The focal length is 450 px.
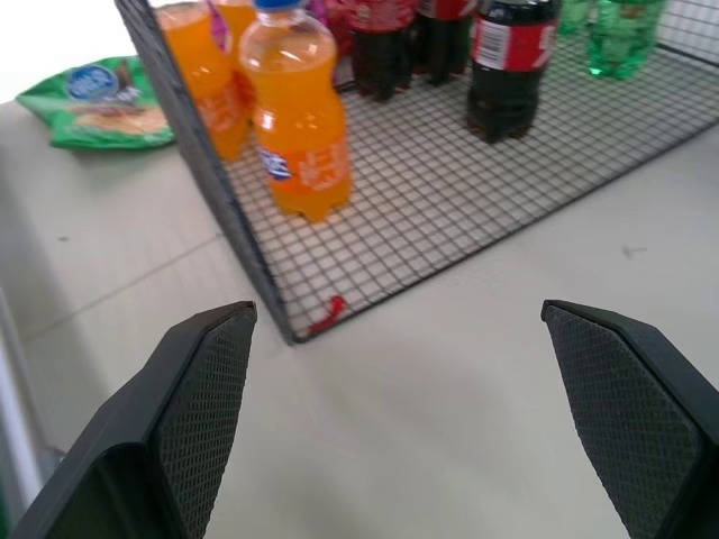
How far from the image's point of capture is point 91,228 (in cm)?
34.9

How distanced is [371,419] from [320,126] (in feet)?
0.578

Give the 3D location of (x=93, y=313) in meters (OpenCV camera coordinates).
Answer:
(-0.177, 0.027, 0.294)

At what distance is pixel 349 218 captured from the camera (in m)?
0.330

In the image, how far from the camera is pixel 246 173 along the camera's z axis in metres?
0.376

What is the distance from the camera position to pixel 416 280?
11.32 inches

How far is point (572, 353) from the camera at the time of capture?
0.299ft

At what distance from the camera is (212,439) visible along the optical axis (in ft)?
0.246

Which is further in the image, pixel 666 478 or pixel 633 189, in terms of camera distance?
pixel 633 189

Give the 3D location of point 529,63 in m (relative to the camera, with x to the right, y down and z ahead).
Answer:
(0.123, -0.150, 0.308)

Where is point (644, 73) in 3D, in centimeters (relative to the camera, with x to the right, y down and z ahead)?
(28.2, -19.7, 42.3)

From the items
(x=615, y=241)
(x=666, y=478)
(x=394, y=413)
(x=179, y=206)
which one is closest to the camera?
(x=666, y=478)

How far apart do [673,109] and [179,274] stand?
0.437 metres

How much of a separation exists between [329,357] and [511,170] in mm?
212

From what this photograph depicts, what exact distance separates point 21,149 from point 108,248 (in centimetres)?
20.2

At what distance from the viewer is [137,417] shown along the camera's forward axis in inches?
2.37

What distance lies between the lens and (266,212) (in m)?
0.342

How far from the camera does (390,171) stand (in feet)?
1.181

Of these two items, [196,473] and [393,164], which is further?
[393,164]

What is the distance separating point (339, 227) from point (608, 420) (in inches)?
10.27

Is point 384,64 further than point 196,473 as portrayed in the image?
Yes

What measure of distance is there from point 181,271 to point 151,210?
0.080 meters

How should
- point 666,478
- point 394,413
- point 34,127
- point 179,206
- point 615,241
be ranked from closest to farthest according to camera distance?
point 666,478, point 394,413, point 615,241, point 179,206, point 34,127
